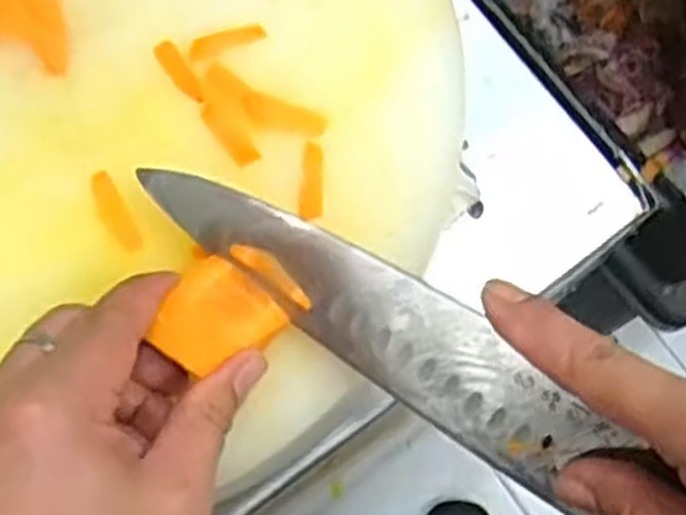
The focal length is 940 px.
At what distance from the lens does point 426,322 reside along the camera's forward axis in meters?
0.34

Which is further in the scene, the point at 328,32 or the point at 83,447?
the point at 328,32

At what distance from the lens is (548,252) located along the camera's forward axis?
636 mm

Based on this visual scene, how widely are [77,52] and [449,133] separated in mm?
162

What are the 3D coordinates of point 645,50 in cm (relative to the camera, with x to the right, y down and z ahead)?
(32.5, -22.2, 99.0)

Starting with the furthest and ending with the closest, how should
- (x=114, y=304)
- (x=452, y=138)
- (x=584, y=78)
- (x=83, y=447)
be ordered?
(x=584, y=78), (x=452, y=138), (x=114, y=304), (x=83, y=447)

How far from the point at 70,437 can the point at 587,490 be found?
0.17 m

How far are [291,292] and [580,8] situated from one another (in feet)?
2.44

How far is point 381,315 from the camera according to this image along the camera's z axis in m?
0.34

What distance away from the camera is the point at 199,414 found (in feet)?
1.05

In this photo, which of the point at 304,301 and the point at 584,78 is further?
the point at 584,78

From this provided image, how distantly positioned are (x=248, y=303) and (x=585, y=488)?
13.6cm

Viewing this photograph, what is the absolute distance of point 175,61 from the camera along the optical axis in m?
0.40

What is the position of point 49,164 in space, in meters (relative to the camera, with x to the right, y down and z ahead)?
(-0.121, -0.038, 0.390)

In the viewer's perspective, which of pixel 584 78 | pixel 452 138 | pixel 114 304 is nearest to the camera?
pixel 114 304

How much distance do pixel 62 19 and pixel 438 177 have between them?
17.5 centimetres

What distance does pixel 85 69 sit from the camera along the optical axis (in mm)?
400

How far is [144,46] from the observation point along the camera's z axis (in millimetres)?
402

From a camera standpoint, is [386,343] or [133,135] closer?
[386,343]

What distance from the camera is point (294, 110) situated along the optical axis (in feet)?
1.28

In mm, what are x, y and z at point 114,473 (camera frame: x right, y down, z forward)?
(-68, 65, 285)

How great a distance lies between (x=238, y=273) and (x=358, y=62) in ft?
0.34

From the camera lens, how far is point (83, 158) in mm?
390
